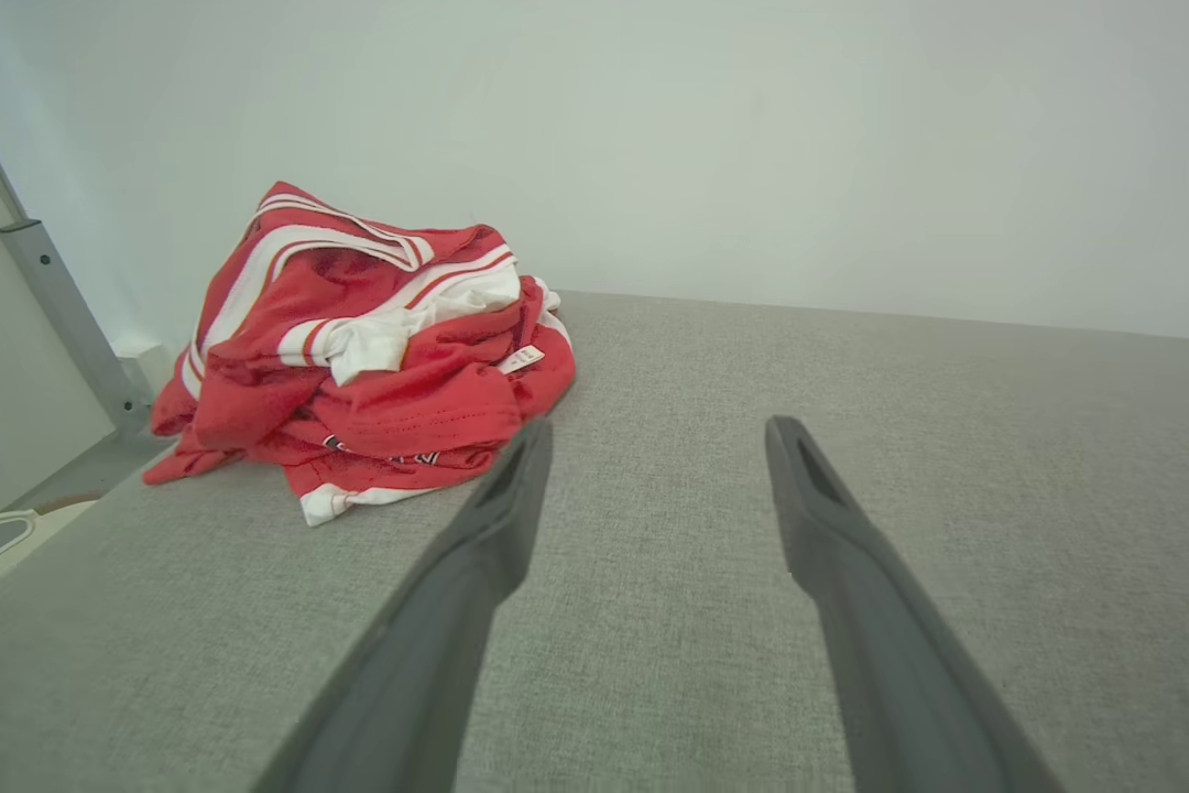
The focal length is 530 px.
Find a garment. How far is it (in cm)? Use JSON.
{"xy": [339, 381], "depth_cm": 24.3}
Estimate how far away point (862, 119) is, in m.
0.507
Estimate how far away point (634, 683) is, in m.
0.181
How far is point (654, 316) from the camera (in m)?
0.418
